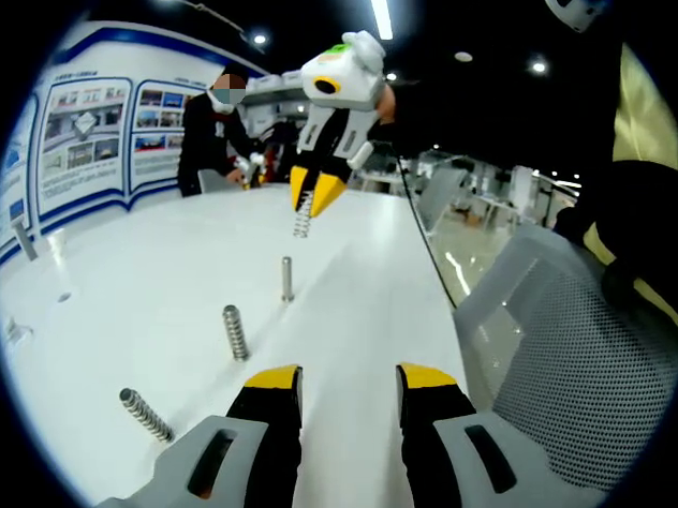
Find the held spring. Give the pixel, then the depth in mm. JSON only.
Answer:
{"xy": [305, 215], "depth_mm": 240}

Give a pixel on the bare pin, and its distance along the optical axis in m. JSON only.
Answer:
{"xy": [286, 280], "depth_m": 0.272}

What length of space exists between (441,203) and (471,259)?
2083 millimetres

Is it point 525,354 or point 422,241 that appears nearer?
point 525,354

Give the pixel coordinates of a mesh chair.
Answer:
(575, 350)

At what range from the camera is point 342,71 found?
15.5 cm

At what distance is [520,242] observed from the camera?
21.3 centimetres

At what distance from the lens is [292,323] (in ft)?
0.808

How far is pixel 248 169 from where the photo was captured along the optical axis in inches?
51.78

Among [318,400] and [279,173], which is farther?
[279,173]

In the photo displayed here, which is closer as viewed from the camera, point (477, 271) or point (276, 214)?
point (276, 214)

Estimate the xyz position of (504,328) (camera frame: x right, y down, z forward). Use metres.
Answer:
(0.211, 0.094, 0.222)

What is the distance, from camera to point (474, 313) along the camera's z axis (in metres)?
0.255

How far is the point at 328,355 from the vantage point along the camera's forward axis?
206 millimetres

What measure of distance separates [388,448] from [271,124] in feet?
9.191

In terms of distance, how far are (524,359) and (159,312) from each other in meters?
0.441

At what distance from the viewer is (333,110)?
0.220 metres

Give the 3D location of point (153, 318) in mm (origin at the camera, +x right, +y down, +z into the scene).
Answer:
(-231, 78, 205)

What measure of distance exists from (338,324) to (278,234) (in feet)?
1.115

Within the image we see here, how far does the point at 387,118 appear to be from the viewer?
0.233 metres
